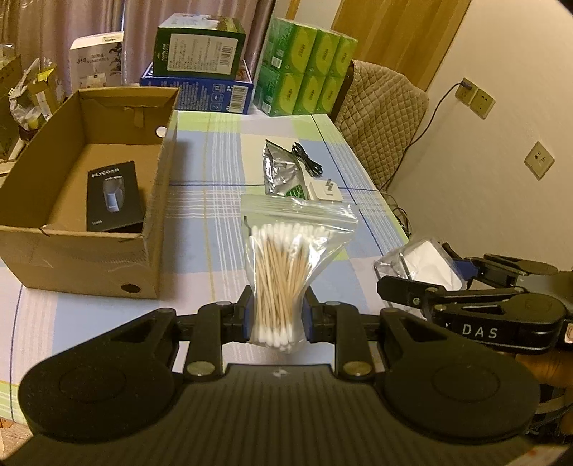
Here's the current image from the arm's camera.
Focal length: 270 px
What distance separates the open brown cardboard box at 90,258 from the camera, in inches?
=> about 8.4 inches
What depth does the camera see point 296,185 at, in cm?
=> about 45.6 centimetres
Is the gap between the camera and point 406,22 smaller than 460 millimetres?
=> no
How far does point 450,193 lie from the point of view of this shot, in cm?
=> about 86.7 centimetres
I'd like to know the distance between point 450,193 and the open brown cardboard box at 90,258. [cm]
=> about 107.5 centimetres
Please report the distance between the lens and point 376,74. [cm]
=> about 76.8 centimetres
